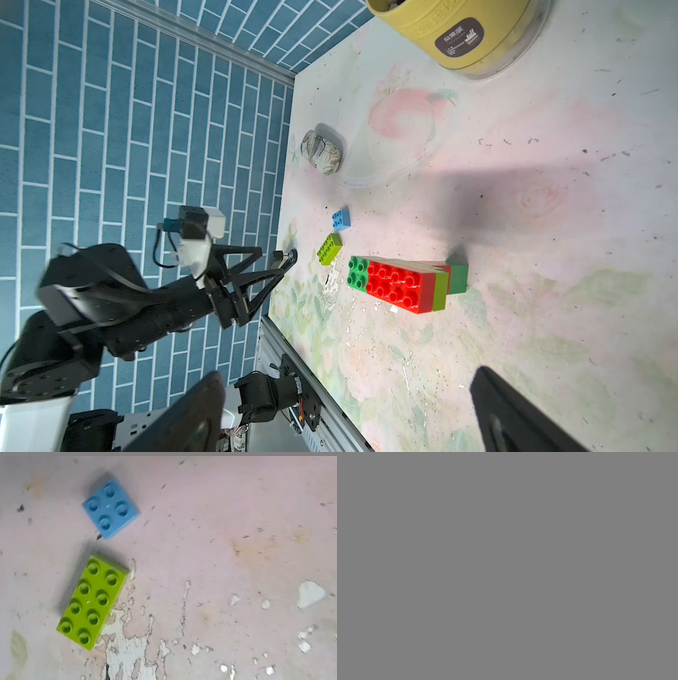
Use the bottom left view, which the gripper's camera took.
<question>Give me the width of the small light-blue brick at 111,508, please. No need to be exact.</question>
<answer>roughly 3 cm</answer>
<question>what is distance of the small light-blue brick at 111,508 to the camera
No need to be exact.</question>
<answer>roughly 24 cm</answer>
